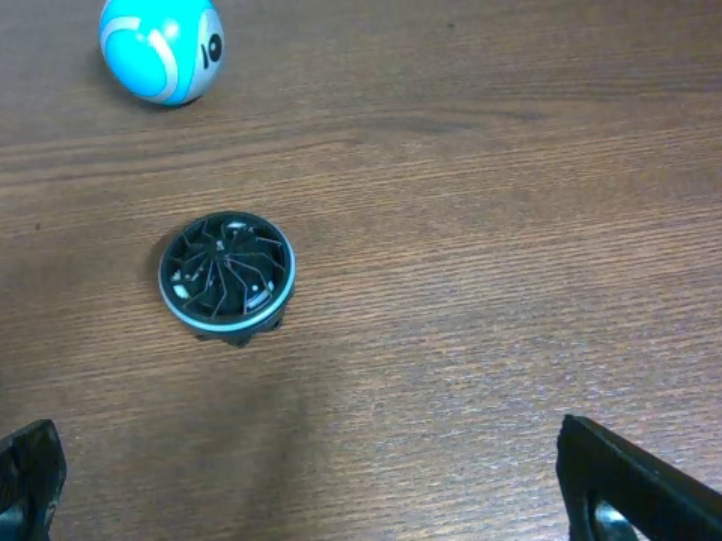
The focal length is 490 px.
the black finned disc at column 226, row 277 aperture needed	5.1 centimeters
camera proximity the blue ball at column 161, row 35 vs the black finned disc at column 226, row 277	The black finned disc
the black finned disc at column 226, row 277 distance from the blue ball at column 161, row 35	11.9 centimeters
